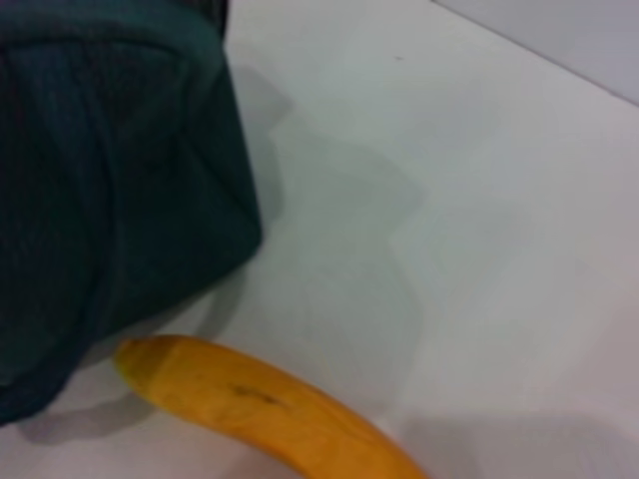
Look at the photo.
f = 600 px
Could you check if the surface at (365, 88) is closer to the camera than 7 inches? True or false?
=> false
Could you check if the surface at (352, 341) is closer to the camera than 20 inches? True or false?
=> true
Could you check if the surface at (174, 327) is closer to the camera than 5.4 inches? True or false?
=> false
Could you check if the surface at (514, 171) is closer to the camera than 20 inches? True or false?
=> true
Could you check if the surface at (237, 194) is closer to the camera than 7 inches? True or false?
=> false
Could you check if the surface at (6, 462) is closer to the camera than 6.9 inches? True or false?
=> false
